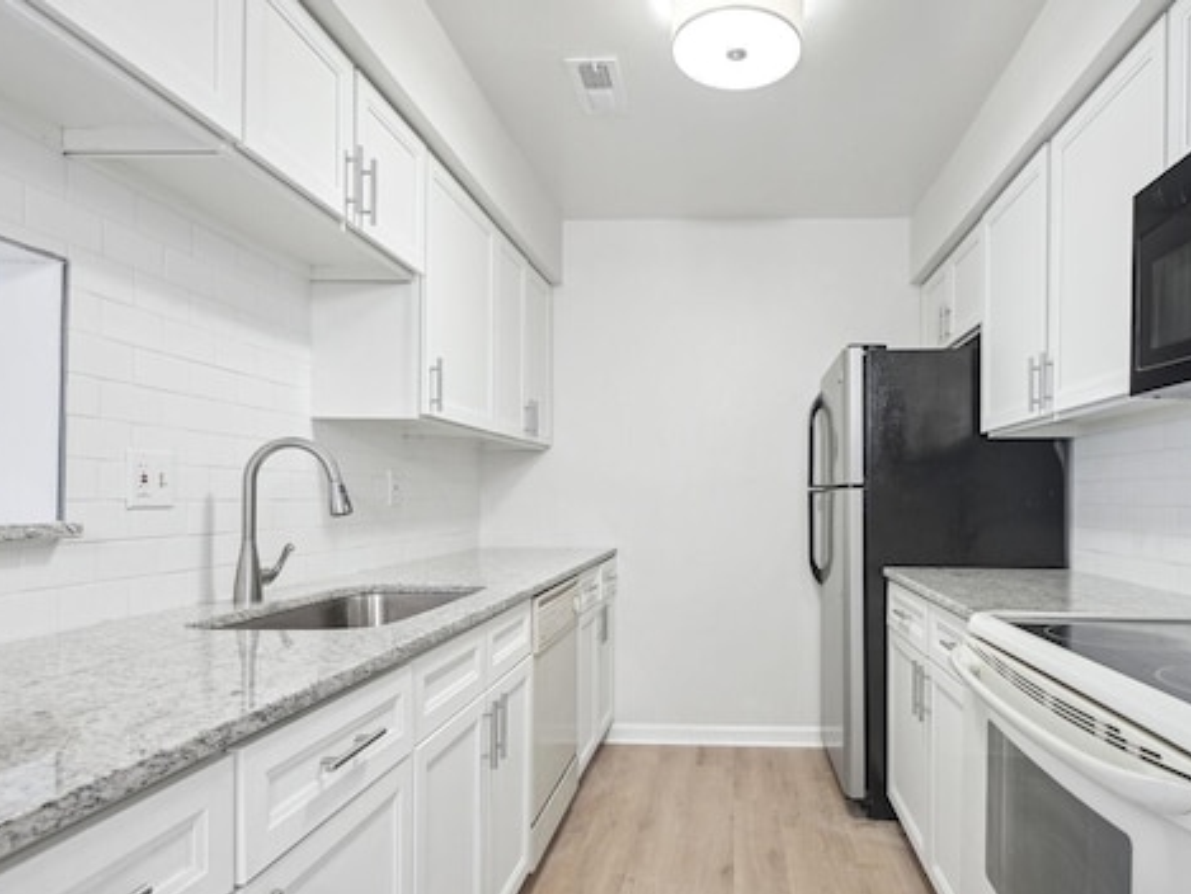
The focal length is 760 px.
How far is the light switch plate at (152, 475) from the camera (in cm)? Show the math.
Endpoints: (151, 449), (151, 509)
Real span ≈ 12.2 cm
Span in pixels = 509 − 449 = 60 px
Distance from the camera = focal length × real span ÷ span in pixels = 760 × 12.2 ÷ 60 = 154.5 cm
